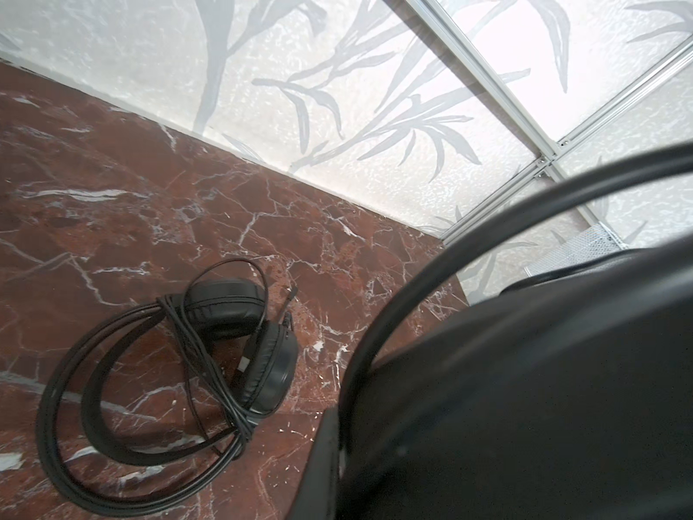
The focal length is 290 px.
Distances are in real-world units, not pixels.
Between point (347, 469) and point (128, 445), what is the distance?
0.329m

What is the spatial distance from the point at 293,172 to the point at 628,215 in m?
0.795

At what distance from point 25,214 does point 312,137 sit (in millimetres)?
474

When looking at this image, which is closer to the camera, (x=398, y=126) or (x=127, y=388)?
(x=127, y=388)

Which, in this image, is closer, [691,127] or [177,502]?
[177,502]

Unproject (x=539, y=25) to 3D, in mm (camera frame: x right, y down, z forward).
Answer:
(374, -424, 556)

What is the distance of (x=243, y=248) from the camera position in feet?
1.610

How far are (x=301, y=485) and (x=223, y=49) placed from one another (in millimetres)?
598

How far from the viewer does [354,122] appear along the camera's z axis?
25.24 inches

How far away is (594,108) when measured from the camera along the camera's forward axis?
0.735 metres

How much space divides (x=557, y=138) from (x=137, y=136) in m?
0.980

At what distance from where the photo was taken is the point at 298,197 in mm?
647

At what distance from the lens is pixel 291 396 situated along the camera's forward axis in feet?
1.345

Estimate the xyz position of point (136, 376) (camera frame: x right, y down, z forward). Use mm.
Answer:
(-228, 118, 319)

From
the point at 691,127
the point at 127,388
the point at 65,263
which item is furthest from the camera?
the point at 691,127

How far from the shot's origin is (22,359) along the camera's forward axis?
10.85 inches

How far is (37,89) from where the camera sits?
1.370 ft

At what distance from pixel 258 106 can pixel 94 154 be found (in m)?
0.280

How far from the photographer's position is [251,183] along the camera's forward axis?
581 mm

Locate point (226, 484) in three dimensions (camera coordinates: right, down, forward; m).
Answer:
(-0.130, 0.227, 0.318)

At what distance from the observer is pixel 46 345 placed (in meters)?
0.290

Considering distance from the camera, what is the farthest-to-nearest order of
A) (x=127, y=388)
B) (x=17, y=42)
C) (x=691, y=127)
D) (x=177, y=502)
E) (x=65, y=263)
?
(x=691, y=127) > (x=17, y=42) > (x=65, y=263) > (x=127, y=388) > (x=177, y=502)

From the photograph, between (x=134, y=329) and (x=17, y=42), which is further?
(x=17, y=42)
